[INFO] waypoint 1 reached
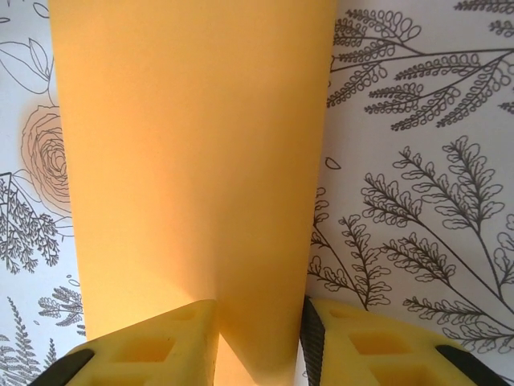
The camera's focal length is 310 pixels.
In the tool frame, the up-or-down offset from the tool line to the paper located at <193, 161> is 4.2 centimetres up.
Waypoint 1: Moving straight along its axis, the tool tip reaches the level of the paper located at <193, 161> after 1.5 centimetres.
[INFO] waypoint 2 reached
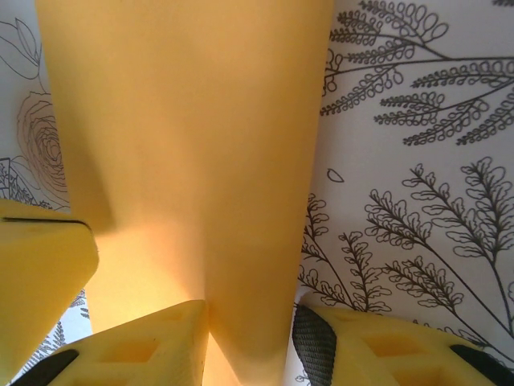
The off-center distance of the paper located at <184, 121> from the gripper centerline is 2.0 centimetres left.
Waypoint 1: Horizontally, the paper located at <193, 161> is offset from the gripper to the left.
